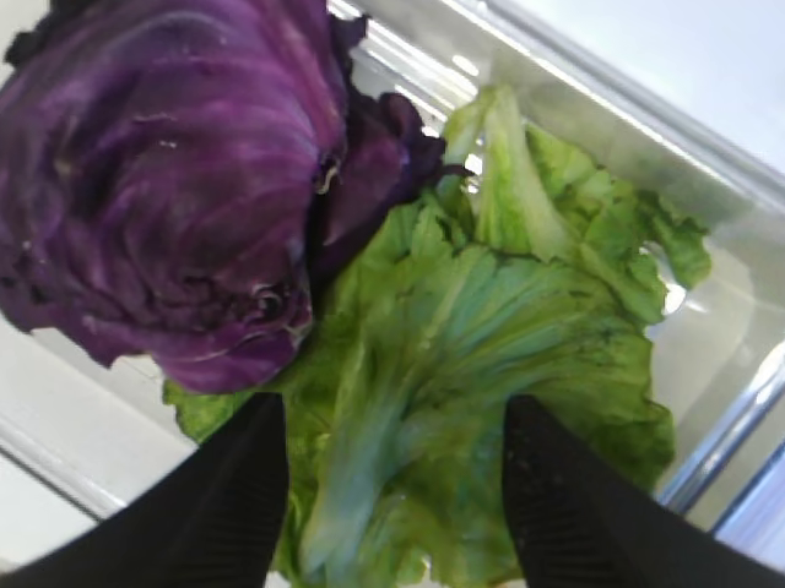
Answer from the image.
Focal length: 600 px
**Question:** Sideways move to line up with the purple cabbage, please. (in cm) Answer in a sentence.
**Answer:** The left/right displacement of the purple cabbage relative to the tool tip is 4.4 cm to the left.

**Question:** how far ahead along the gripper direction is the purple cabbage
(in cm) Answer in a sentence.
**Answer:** The axial distance from the jaws to the purple cabbage is 3.5 cm.

